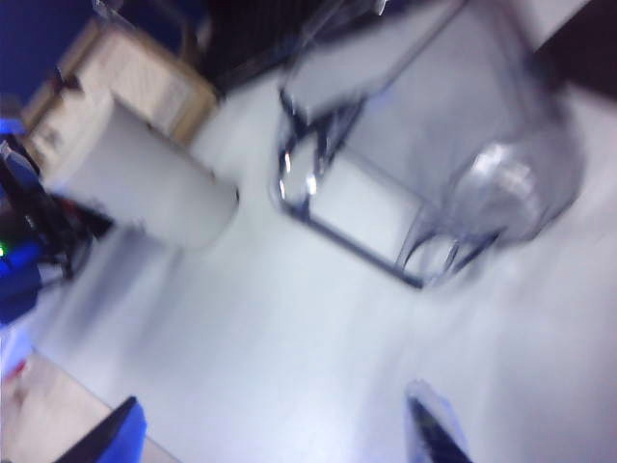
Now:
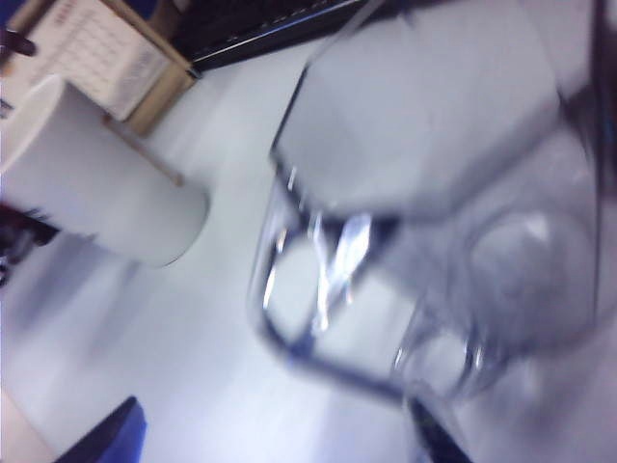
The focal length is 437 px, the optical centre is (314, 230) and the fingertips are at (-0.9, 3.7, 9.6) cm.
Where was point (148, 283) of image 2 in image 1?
[192, 267]
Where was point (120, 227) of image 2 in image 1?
[166, 213]
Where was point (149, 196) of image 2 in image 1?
[189, 188]
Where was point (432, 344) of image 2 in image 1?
[427, 245]
